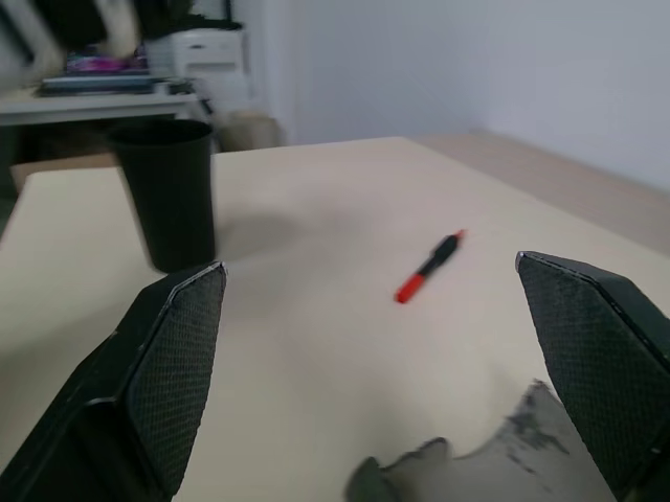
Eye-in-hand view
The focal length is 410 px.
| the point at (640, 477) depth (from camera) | 6 cm. |
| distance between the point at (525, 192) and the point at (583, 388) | 51 cm. |
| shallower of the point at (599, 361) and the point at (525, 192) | The point at (599, 361). |
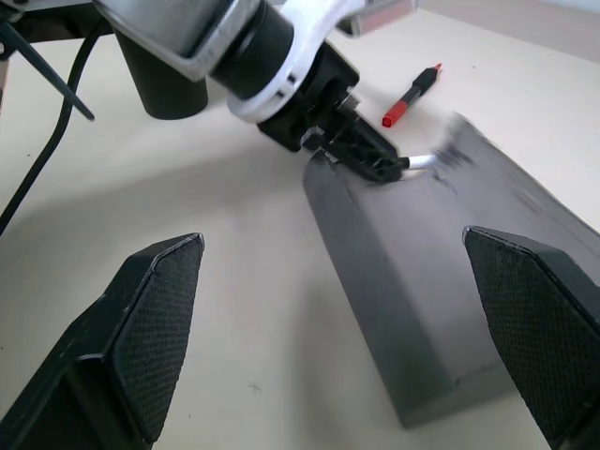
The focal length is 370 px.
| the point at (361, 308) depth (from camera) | 19 cm. |
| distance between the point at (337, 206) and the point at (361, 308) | 7 cm. |
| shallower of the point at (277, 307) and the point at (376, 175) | The point at (277, 307). |
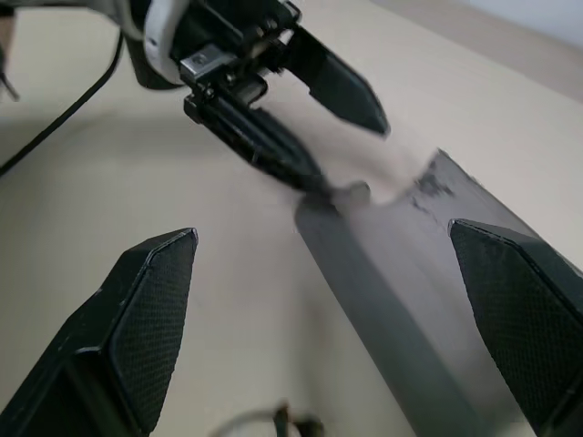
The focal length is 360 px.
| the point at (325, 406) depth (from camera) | 17 cm. |
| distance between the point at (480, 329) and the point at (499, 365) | 1 cm. |
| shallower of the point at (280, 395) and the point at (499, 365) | The point at (499, 365). |
